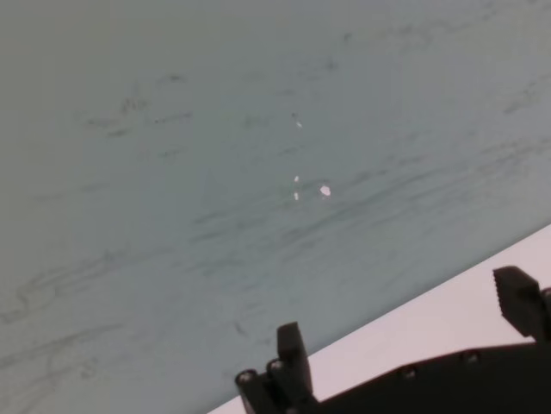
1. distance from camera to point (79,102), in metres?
0.340m
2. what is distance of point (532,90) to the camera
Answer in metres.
0.505m
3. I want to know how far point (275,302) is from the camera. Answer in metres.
0.416m
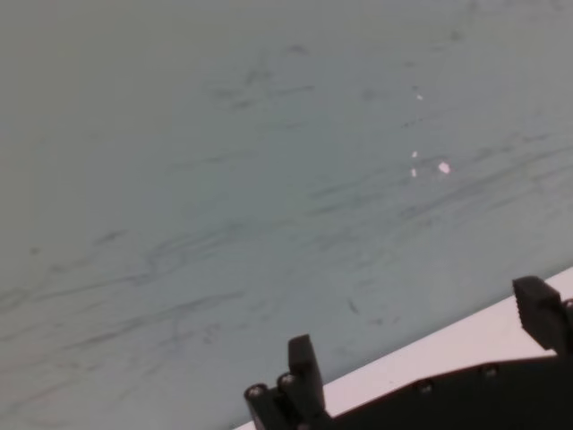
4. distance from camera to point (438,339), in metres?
0.427m
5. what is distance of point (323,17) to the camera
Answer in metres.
0.374m
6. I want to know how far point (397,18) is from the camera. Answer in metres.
0.391m
